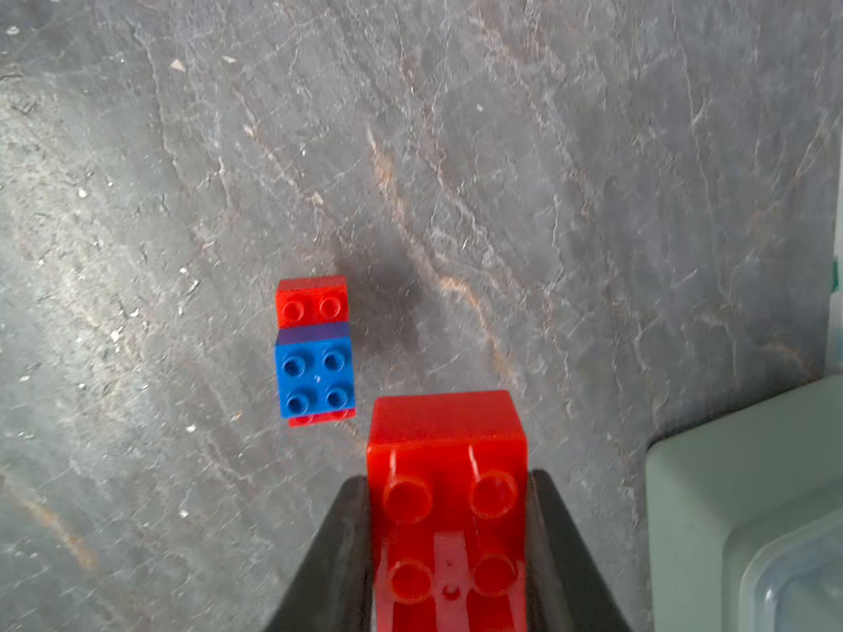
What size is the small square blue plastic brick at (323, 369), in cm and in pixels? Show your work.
Real span ≈ 3.4 cm
Edges: (276, 374), (352, 366)
Span in the image = √((352 − 276)² + (374 − 366)²) = 76 px
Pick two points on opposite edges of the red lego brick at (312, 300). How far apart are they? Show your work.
Real span ≈ 3.4 cm
Edges: (275, 304), (348, 298)
Span in the image = √((348 − 275)² + (304 − 298)²) = 73 px
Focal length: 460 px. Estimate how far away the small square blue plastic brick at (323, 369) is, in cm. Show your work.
Distance = focal length × real span ÷ span in the image = 460 × 3.4 ÷ 76 = 20.6 cm
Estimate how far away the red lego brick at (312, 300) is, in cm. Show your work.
Distance = focal length × real span ÷ span in the image = 460 × 3.4 ÷ 73 = 21.4 cm
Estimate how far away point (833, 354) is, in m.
0.387
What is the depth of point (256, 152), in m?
0.244
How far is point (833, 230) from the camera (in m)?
0.356
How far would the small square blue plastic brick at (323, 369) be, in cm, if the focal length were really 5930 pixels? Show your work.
Distance = focal length × real span ÷ span in the image = 5930 × 3.4 ÷ 76 = 265.3 cm
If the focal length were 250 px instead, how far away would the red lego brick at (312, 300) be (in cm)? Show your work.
Distance = focal length × real span ÷ span in the image = 250 × 3.4 ÷ 73 = 11.6 cm
